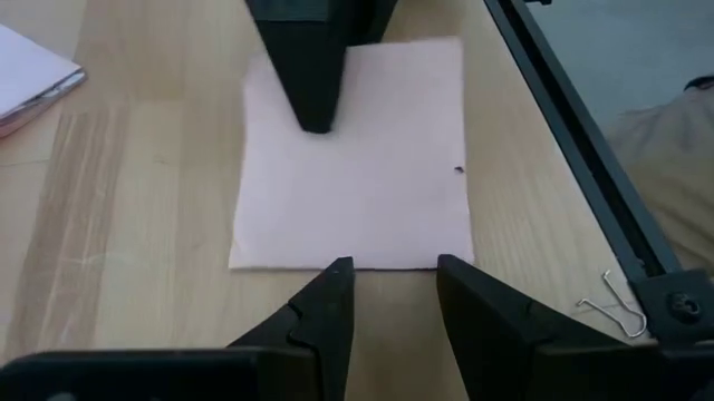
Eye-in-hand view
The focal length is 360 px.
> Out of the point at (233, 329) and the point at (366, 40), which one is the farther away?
The point at (366, 40)
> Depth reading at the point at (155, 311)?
97 mm
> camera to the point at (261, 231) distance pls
107 mm
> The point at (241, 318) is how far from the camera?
97 mm
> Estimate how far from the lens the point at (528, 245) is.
105 mm
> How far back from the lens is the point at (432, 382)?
90 mm
